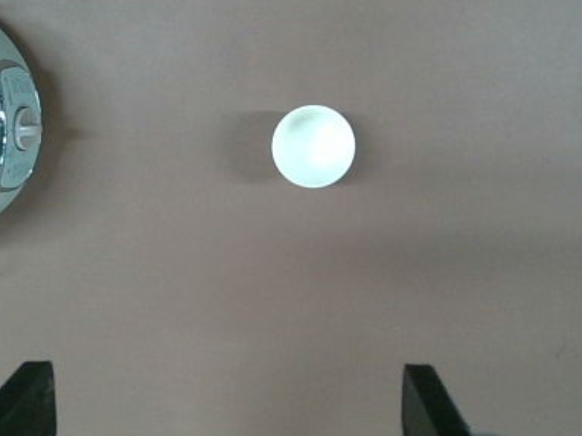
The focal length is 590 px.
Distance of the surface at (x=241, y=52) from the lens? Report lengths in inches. The surface at (x=241, y=52) sits about 23.9in away.
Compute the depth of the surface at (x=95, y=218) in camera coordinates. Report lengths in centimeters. Close to 63.9cm.
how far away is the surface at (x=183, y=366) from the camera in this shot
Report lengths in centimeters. The surface at (x=183, y=366) sits about 68.0cm away.
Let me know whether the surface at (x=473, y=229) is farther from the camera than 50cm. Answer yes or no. Yes.
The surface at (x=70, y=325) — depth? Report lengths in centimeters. The camera is 66.4cm from the surface at (x=70, y=325).
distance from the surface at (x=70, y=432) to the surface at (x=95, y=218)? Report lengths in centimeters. Around 25.6cm, point to point.
